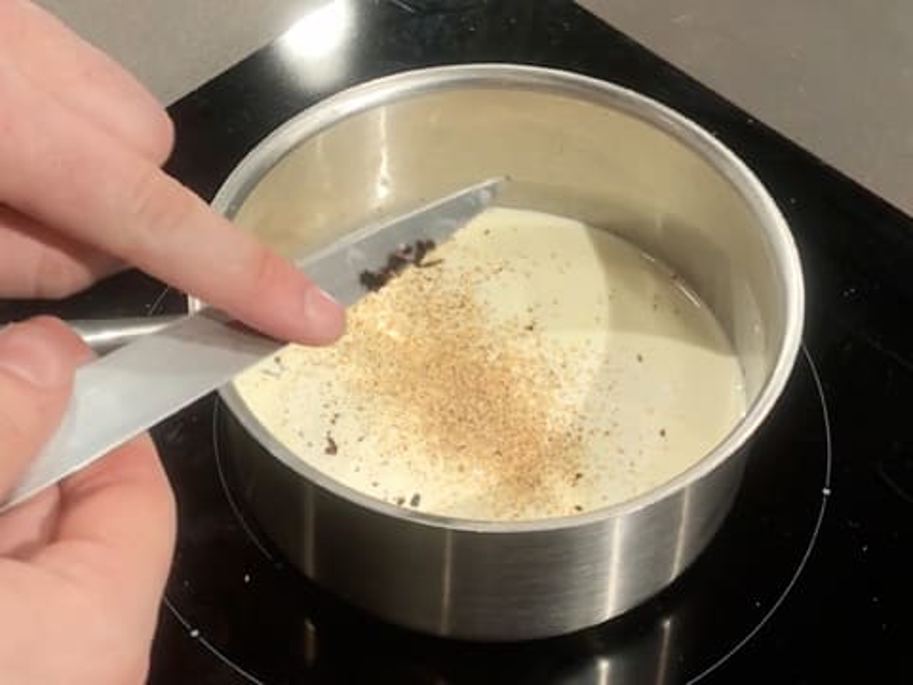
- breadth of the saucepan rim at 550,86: 15.8 cm
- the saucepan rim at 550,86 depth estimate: 62.3 cm
